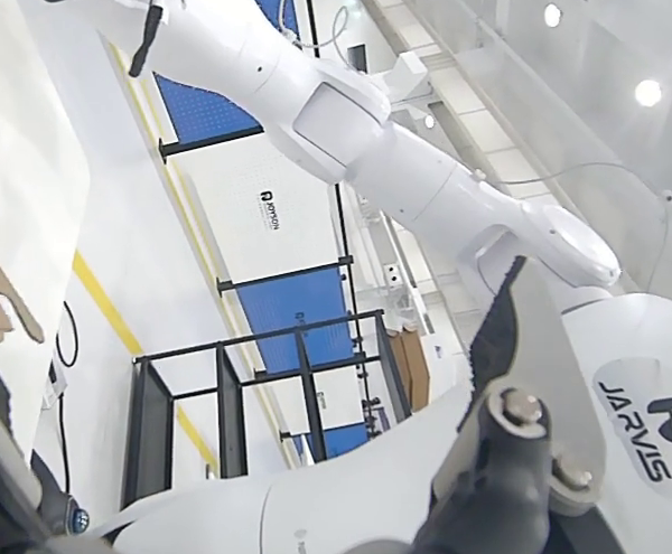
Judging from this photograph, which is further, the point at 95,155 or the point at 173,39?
the point at 95,155

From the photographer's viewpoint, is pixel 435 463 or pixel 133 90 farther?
pixel 133 90

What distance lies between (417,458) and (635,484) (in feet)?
0.555

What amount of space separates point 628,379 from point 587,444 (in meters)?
0.366

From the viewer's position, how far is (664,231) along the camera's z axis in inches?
162.50

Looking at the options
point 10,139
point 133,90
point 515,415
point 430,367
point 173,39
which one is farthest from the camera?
point 133,90

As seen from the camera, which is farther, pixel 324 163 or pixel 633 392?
pixel 324 163

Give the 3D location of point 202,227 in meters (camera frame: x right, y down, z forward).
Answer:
(-0.961, -0.352, 3.790)

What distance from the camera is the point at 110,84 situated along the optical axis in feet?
8.902

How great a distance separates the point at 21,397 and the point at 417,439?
0.347 m

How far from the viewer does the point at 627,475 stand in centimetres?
38.1

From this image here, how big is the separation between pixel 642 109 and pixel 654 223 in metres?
0.819

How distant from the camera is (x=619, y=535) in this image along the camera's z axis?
372 millimetres

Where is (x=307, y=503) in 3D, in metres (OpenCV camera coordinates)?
(-0.027, 0.209, 0.515)

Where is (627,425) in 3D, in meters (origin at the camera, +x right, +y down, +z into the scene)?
(0.191, 0.098, 0.395)

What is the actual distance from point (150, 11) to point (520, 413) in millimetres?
319

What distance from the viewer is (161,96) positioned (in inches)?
123.42

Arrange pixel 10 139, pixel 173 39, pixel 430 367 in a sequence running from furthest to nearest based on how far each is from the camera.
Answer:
pixel 430 367
pixel 10 139
pixel 173 39

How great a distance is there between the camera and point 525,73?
490.0cm

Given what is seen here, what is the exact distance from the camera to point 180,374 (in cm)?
272.7

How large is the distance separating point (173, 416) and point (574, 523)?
254.5 centimetres

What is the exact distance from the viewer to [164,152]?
334.3cm

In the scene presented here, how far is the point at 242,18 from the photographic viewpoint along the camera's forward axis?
0.420 m
